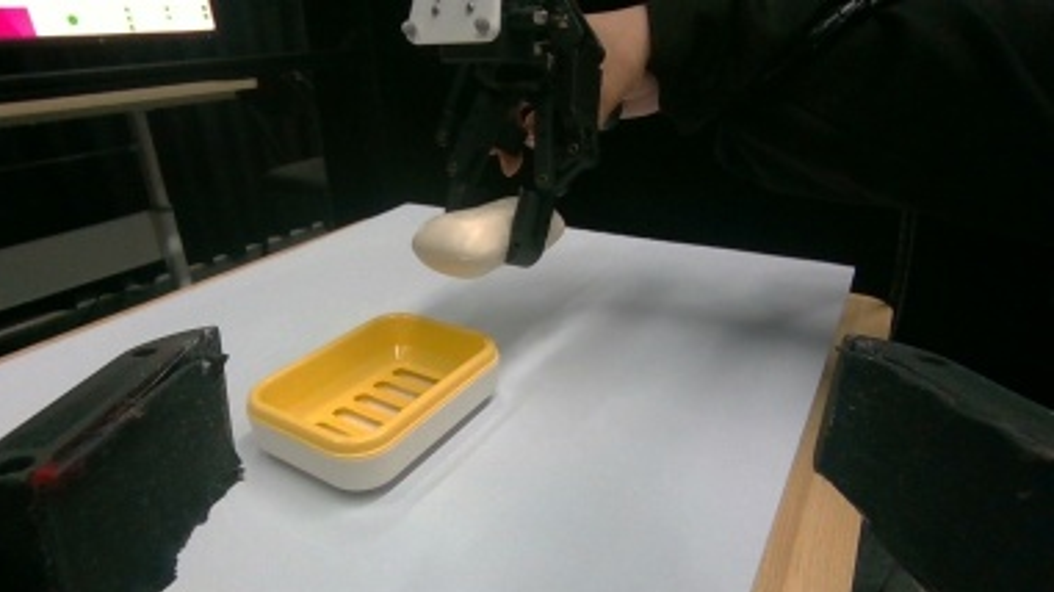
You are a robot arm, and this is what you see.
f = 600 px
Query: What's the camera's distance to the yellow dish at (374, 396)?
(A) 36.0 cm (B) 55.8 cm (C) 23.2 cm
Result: A
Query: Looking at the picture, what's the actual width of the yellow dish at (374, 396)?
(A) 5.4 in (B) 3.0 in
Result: A
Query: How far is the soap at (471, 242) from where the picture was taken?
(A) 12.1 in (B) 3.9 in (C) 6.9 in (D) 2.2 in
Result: A
